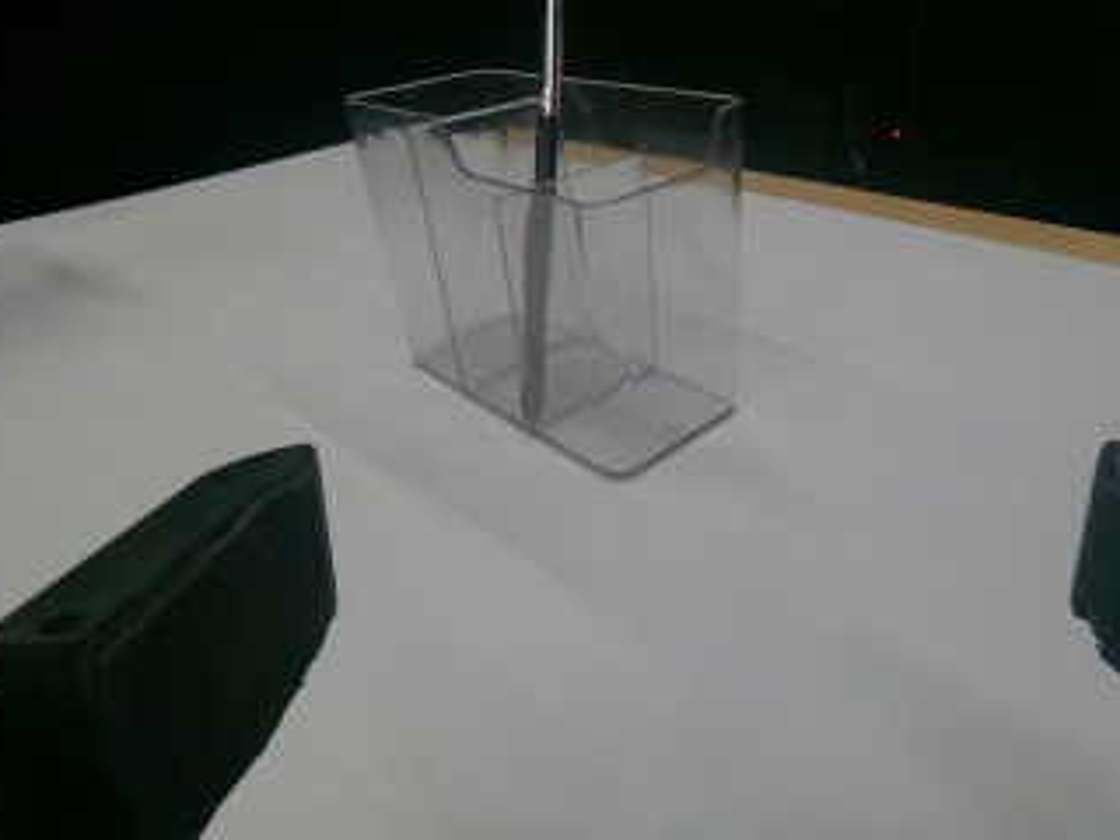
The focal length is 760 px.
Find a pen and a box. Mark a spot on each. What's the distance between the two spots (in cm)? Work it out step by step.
Pen: at (540, 264), depth: about 20.9 cm
Box: at (663, 264), depth: about 20.9 cm
Difference in the image plane: about 3.4 cm
Depth difference = 20.9 - 20.9 = 0.0 cm
Straight-line distance = sqrt(difference in the image plane^2 + depth difference^2) = sqrt(3.4^2 + 0.0^2) = 3.4 cm
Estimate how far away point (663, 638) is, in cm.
18.1
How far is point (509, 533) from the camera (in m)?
0.217
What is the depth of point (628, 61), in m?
1.589
